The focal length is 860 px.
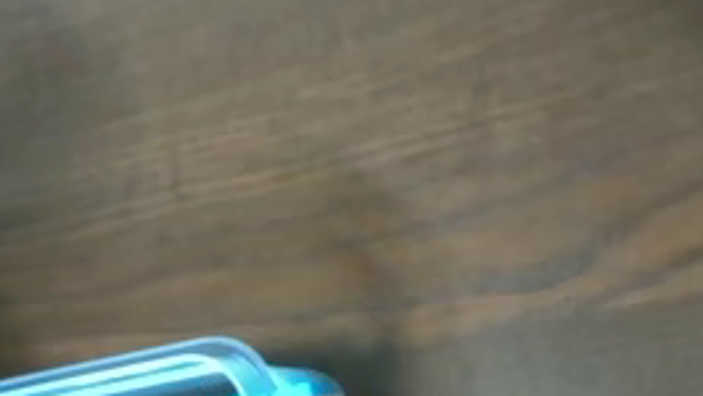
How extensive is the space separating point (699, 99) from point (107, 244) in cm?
26.2

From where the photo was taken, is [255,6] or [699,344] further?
[255,6]

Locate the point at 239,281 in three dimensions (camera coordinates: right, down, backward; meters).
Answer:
(-0.046, 0.036, -0.377)

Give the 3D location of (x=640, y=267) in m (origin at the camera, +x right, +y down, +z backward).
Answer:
(0.112, 0.027, -0.318)

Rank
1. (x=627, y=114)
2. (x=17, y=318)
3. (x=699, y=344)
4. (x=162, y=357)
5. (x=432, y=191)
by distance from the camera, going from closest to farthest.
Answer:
(x=162, y=357) → (x=699, y=344) → (x=627, y=114) → (x=432, y=191) → (x=17, y=318)

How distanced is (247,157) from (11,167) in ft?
0.391

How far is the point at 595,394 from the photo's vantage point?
12.39 inches

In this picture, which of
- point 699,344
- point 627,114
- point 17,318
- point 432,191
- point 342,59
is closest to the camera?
point 699,344

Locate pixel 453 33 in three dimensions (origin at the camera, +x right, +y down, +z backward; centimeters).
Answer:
(4.4, -6.9, -36.3)

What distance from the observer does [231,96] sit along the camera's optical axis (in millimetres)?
395

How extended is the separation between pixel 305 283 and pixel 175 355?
9.6 cm

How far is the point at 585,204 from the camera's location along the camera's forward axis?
1.082 ft

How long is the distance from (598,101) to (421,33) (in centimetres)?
8.2

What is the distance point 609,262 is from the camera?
0.322 meters

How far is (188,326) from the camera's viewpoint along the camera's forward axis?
381 mm

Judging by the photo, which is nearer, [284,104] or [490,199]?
[490,199]

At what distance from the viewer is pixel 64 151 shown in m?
0.420

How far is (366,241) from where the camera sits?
0.359 metres

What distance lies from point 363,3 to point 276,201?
0.093m

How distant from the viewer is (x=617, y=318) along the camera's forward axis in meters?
0.317

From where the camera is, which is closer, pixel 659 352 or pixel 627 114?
pixel 659 352

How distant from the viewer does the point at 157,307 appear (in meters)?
0.388

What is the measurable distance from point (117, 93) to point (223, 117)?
5.5cm
